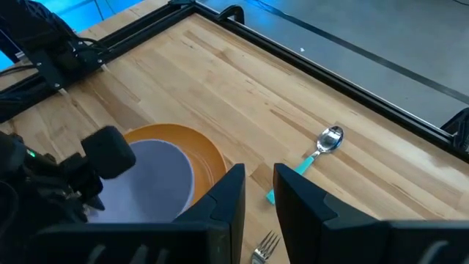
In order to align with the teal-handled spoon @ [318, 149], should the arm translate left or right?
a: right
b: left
a

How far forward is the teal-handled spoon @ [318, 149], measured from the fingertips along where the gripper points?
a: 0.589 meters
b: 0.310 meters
b

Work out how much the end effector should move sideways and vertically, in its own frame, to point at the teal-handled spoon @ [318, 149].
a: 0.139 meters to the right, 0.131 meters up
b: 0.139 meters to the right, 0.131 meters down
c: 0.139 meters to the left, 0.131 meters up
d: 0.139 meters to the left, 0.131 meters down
b

